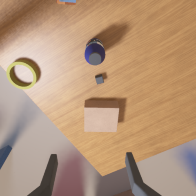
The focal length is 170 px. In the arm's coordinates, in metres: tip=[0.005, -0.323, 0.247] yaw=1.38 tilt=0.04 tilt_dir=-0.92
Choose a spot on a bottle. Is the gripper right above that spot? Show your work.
Bottle: at (95, 52)
Spot straight below the gripper: (92, 64)
Offset right in the image ≈ 0.005 m
Offset up in the image ≈ 0.026 m
Image right, in the arm's axes = (cos(yaw), sin(yaw)) = (cos(1.38), sin(1.38)) = (0.190, 0.982)
Image up, in the arm's axes = (-sin(yaw), cos(yaw)) = (-0.982, 0.190)
Move = offset right * image right + offset up * image up = 0.005 * (0.190, 0.982) + 0.026 * (-0.982, 0.190) = (-0.025, 0.010) m
New position = tip + move = (0.005, -0.323) + (-0.025, 0.010) = (-0.020, -0.313) m
Distance to move = sqrt((-0.025)^2 + 0.010^2) = 0.027 m
Lined up (within 0.02 m)? 0.027 >= 0.02, so no
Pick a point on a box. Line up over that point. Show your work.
Box: at (100, 116)
Spot straight below the gripper: (92, 64)
Offset right in the image ≈ 0.027 m
Offset up in the image ≈ -0.213 m
Image right, in the arm's axes = (cos(yaw), sin(yaw)) = (cos(1.38), sin(1.38)) = (0.190, 0.982)
Image up, in the arm's axes = (-sin(yaw), cos(yaw)) = (-0.982, 0.190)
Move = offset right * image right + offset up * image up = 0.027 * (0.190, 0.982) + (-0.213) * (-0.982, 0.190) = (0.214, -0.014) m
New position = tip + move = (0.005, -0.323) + (0.214, -0.014) = (0.219, -0.337) m
Distance to move = sqrt(0.214^2 + (-0.014)^2) = 0.214 m
Lined up already (within 0.02 m)? 0.214 >= 0.02, so no
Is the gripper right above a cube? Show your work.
Cube: at (99, 79)
Spot straight below the gripper: (92, 64)
Offset right in the image ≈ 0.021 m
Offset up in the image ≈ -0.087 m
Image right, in the arm's axes = (cos(yaw), sin(yaw)) = (cos(1.38), sin(1.38)) = (0.190, 0.982)
Image up, in the arm's axes = (-sin(yaw), cos(yaw)) = (-0.982, 0.190)
Move = offset right * image right + offset up * image up = 0.021 * (0.190, 0.982) + (-0.087) * (-0.982, 0.190) = (0.089, 0.004) m
New position = tip + move = (0.005, -0.323) + (0.089, 0.004) = (0.094, -0.319) m
Distance to move = sqrt(0.089^2 + 0.004^2) = 0.089 m
Lined up (within 0.02 m)? 0.089 >= 0.02, so no
